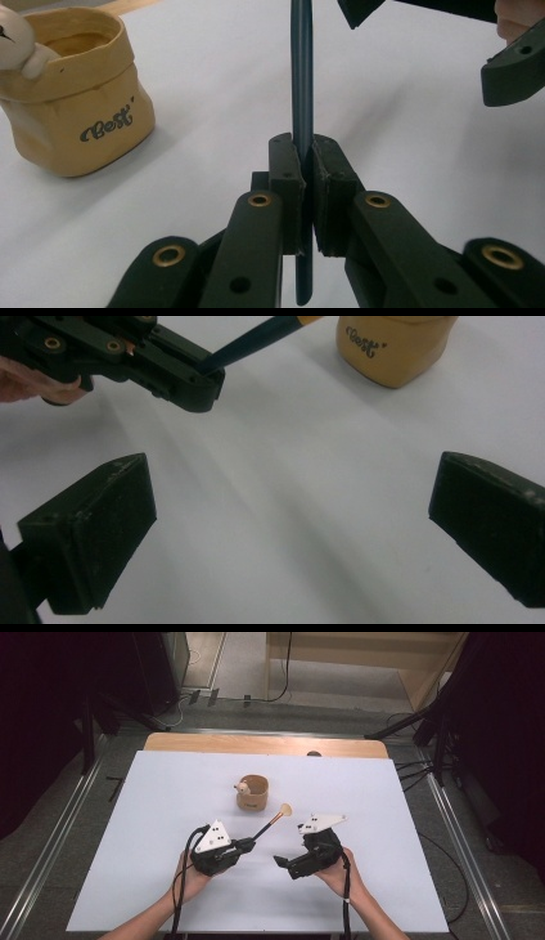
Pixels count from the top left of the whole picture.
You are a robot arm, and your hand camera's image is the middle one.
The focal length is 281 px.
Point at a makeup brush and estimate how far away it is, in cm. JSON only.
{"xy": [254, 341], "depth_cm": 10.6}
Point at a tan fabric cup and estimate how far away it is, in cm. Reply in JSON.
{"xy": [391, 346], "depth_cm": 19.2}
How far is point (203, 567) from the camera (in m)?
0.17
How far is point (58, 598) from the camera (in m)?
0.06
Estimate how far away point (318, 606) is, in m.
0.15
